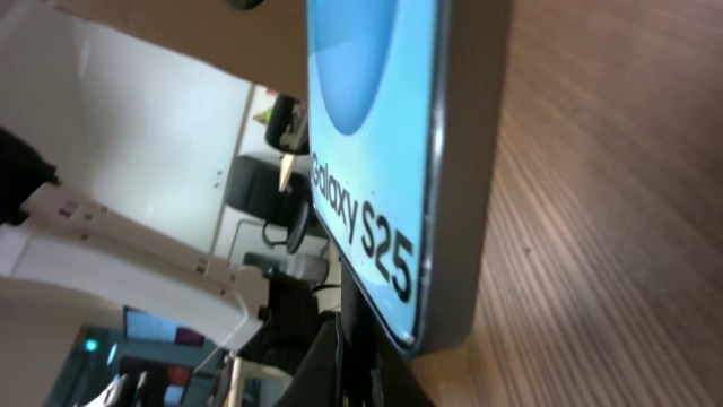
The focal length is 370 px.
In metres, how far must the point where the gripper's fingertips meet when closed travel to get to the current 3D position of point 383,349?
0.022

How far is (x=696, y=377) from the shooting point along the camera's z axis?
0.539 ft

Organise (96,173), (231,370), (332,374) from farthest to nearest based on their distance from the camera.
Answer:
(96,173)
(231,370)
(332,374)

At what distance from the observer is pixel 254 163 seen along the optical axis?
2883mm

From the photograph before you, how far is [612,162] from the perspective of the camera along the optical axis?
22.3cm

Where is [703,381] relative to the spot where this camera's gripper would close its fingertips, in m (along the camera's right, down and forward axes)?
(0.153, 0.044, 0.067)

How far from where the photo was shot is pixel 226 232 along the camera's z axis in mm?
3335

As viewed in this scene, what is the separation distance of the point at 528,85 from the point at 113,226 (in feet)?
1.177

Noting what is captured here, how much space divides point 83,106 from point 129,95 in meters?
0.361

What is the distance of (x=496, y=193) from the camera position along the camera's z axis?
12.41 inches

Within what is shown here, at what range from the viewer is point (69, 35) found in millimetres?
2498

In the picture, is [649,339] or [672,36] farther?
[672,36]

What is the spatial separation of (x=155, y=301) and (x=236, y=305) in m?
0.064

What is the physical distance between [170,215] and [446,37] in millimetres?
3600

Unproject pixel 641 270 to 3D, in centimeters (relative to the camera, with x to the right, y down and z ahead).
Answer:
(15.2, 3.6, 19.4)

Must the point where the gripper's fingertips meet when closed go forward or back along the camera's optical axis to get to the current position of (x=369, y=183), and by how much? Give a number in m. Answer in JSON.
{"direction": "back", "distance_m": 0.042}

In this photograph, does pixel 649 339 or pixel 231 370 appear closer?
pixel 649 339

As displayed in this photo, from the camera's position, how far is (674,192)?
0.617ft

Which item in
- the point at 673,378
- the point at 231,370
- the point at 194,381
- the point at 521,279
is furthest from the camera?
the point at 194,381

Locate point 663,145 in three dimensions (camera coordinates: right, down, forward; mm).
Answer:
(167, -31, 198)

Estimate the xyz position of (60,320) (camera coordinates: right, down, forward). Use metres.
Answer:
(-2.757, 1.092, 3.360)

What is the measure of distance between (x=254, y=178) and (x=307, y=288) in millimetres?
2613

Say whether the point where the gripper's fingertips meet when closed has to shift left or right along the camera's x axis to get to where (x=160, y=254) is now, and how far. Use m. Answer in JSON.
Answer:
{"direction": "left", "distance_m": 0.162}

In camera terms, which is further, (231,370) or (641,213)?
(231,370)

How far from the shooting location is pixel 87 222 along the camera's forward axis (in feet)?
0.903

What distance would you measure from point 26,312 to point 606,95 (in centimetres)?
449.9

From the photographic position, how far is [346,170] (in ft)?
0.213
